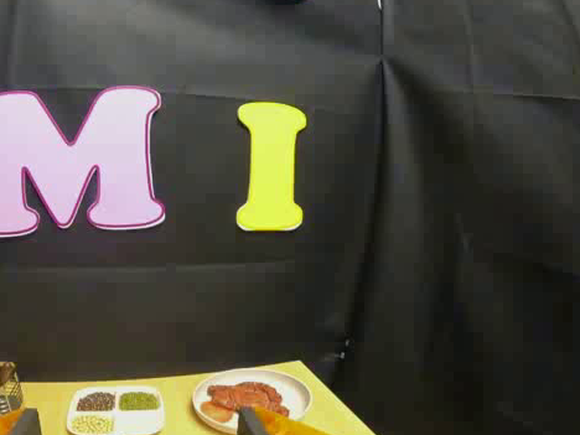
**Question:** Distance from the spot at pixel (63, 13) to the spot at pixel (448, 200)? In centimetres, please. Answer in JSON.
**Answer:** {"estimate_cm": 97.9}

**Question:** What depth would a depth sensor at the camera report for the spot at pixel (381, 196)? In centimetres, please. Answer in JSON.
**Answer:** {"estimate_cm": 102.8}

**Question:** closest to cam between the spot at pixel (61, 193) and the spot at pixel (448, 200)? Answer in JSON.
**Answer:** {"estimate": "spot at pixel (61, 193)"}

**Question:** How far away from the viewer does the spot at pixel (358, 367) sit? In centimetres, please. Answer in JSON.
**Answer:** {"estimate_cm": 99.8}

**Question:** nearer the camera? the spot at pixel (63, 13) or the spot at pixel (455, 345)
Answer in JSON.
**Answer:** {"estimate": "spot at pixel (63, 13)"}

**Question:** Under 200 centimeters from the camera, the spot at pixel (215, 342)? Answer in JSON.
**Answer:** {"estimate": true}

